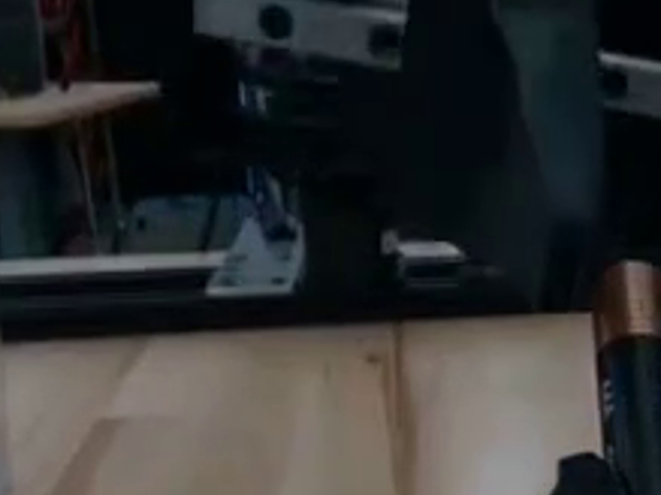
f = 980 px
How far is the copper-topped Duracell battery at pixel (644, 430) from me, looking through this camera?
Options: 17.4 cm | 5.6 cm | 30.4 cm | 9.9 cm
9.9 cm
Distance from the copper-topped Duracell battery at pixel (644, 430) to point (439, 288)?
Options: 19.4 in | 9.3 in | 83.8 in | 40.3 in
19.4 in
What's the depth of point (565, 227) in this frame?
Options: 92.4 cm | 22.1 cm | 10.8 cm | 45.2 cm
10.8 cm
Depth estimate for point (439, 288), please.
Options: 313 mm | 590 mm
590 mm
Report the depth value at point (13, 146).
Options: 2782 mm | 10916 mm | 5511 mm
2782 mm
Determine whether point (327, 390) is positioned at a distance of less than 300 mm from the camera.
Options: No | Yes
No
